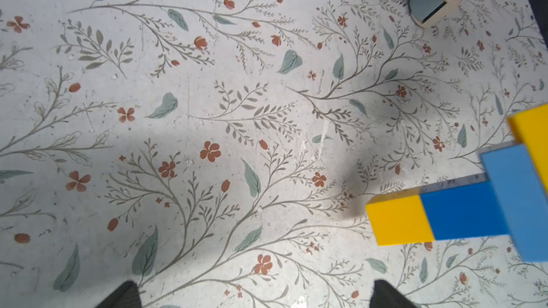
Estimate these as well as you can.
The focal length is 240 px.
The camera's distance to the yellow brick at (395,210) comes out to 18 centimetres.
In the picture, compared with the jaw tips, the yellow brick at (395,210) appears higher.
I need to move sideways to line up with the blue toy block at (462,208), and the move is 14 centimetres to the right.
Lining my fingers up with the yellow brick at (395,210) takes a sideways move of 11 centimetres to the right.
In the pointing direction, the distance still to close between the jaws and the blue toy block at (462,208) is 6 centimetres.
